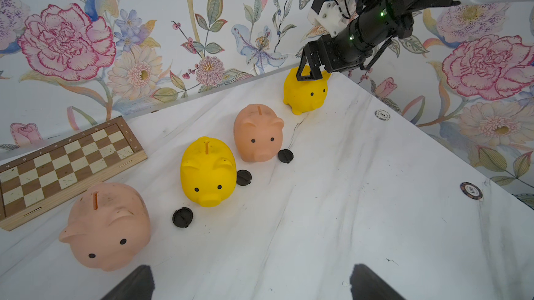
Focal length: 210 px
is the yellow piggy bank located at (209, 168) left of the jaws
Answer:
yep
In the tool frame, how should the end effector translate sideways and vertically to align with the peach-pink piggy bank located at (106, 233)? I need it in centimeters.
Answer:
left 18.6 centimetres and down 10.8 centimetres
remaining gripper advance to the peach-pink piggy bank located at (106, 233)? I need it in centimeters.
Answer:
about 13.4 centimetres
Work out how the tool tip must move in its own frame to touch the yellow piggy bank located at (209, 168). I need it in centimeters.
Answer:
left 6.8 centimetres, down 6.9 centimetres and forward 22.3 centimetres
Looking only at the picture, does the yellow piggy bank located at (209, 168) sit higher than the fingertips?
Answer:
yep
